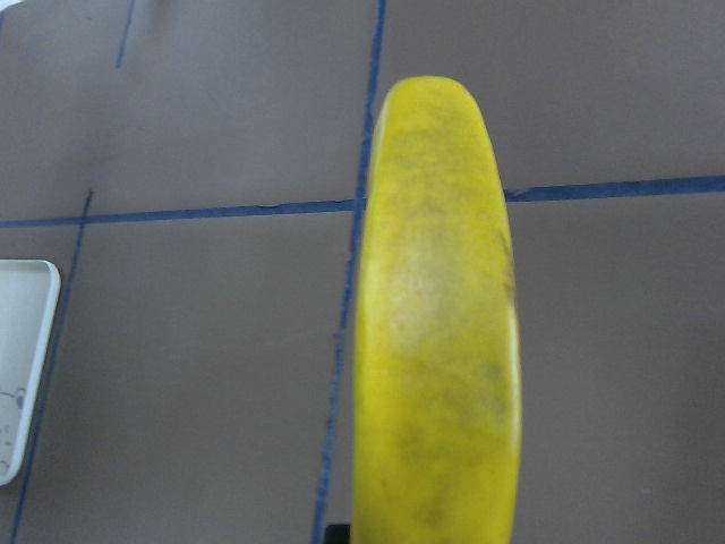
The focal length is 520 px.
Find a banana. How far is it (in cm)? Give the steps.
Position in the image: (436, 329)
Edges: (356, 309), (514, 312)
Span in the image = √((514 - 356)² + (312 - 309)²) = 158 px
Real span ≈ 3.3 cm
Distance = focal length × real span / span in the image = 520 × 3.3 / 158 = 10.9 cm
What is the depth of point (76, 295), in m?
0.657
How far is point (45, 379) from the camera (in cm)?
65.0
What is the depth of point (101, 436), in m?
0.567
